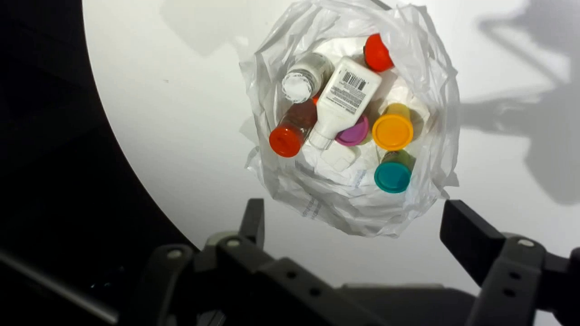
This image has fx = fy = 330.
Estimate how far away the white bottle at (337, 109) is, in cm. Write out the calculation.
Physical span ≈ 12.2 cm
Edge pixels: (316, 147), (363, 66)
Apparent span = √((363 − 316)² + (147 − 66)²) = 94 px
Depth = focal length × physical span ÷ apparent span = 330 × 12.2 ÷ 94 = 42.8 cm
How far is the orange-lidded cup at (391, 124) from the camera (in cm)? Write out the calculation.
Physical span ≈ 6.1 cm
Edge pixels: (388, 106), (396, 150)
Apparent span = √((396 − 388)² + (150 − 106)²) = 45 px
Depth = focal length × physical span ÷ apparent span = 330 × 6.1 ÷ 45 = 44.7 cm
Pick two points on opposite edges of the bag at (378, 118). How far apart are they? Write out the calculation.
Physical span ≈ 26.9 cm
Edge pixels: (254, 118), (458, 118)
Apparent span = 458 − 254 = 204 px
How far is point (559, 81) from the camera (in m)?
0.380
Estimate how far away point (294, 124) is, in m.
0.429
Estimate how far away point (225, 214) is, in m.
0.761
